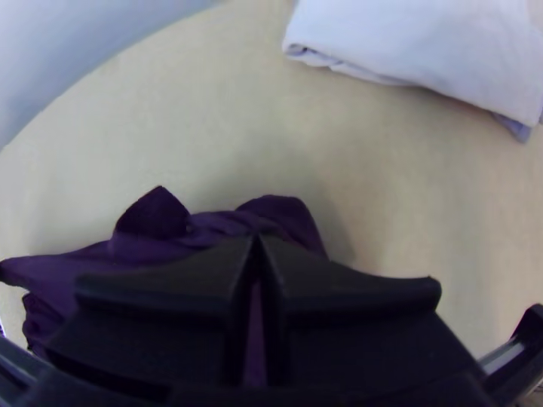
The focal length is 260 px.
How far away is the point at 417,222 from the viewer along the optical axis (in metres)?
0.23

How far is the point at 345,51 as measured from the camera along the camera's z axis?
7.89 inches

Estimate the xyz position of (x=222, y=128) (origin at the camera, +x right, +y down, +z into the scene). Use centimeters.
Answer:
(-5.2, -8.0, 26.8)

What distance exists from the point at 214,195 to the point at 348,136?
14.9 centimetres

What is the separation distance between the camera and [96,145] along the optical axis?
0.30 m

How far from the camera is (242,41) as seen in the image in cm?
27.5

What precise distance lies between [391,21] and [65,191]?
479 mm

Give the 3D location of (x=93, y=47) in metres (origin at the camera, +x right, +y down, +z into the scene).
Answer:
(-0.383, -0.322, 0.380)

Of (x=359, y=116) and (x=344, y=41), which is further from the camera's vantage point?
(x=359, y=116)

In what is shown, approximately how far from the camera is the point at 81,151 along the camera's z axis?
307 millimetres

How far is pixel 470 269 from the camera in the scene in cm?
21.1

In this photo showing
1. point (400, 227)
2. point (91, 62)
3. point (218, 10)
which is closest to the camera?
point (400, 227)

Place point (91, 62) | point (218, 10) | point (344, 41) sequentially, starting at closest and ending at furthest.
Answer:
point (344, 41) → point (218, 10) → point (91, 62)

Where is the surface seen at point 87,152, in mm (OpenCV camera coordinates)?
(-267, -67, 304)

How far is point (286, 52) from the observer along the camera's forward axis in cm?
22.3

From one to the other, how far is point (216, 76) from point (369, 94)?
0.582ft

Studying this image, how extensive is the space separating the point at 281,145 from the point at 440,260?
20.5cm

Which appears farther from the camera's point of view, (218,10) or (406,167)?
(218,10)

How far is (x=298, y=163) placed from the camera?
251mm

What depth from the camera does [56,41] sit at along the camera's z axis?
0.31 m

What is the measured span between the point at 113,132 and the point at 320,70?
0.28 m

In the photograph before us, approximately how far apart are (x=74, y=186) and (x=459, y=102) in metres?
0.53

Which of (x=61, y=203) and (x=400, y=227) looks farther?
(x=61, y=203)
